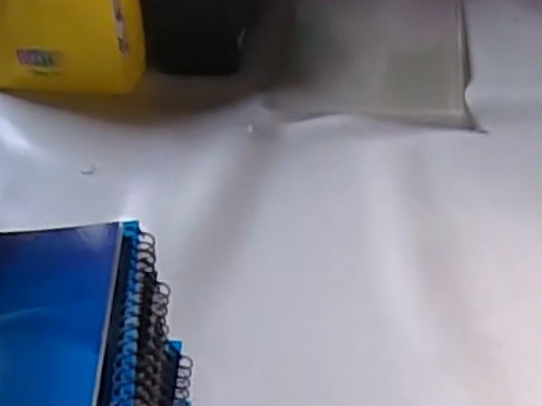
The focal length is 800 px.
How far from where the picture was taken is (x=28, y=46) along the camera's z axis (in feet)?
2.34

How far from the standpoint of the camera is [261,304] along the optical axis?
0.53 m

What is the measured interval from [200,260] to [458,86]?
0.29m

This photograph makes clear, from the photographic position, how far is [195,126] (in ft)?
2.24

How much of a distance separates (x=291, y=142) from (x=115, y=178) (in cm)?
14.4

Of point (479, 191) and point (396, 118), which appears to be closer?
point (479, 191)

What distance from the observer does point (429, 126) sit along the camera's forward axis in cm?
65.9

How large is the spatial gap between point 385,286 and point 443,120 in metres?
0.19

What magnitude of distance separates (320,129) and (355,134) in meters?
0.03

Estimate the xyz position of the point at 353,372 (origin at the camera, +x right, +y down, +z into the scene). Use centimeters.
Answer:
(4.9, 10.1, 48.0)

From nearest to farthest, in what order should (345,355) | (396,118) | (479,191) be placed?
(345,355) → (479,191) → (396,118)

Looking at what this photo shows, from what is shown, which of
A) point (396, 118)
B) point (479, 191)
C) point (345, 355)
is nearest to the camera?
point (345, 355)

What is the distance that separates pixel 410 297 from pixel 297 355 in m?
0.08

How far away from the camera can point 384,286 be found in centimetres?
52.8

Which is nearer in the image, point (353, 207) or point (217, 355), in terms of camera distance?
point (217, 355)

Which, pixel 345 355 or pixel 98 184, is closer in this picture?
pixel 345 355

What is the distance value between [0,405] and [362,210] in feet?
1.17

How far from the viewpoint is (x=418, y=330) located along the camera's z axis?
49.6 cm

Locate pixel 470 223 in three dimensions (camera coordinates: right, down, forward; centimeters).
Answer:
(14.1, 1.4, 57.1)

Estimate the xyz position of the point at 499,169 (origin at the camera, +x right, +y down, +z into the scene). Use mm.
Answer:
(174, -26, 614)

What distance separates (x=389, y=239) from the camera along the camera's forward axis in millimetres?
560

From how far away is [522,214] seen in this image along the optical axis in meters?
0.57

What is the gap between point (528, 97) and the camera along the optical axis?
0.68 meters
